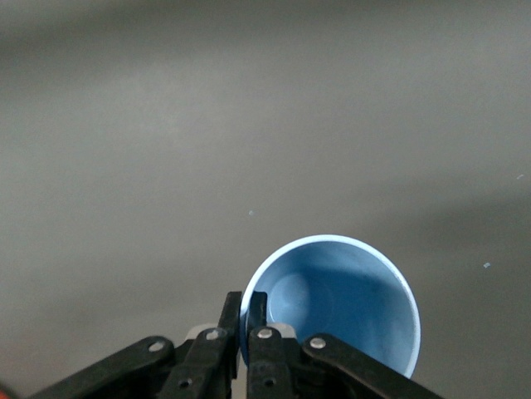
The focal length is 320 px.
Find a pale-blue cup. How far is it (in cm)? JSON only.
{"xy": [332, 308], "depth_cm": 20.8}
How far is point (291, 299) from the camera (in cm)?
21.9
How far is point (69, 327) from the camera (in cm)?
62.8
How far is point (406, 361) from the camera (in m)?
0.145
